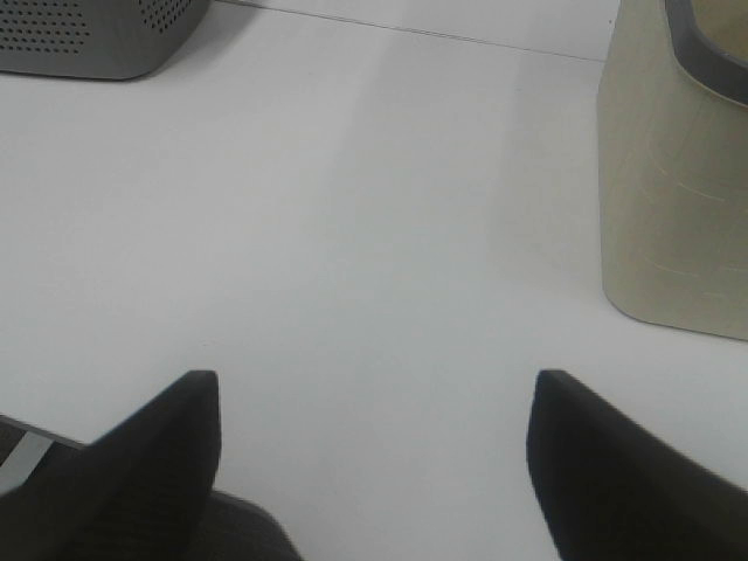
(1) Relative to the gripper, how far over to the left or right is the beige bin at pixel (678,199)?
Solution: Estimate: 177 millimeters to the right.
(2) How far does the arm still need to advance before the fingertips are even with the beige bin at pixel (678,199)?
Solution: Still 219 millimeters.
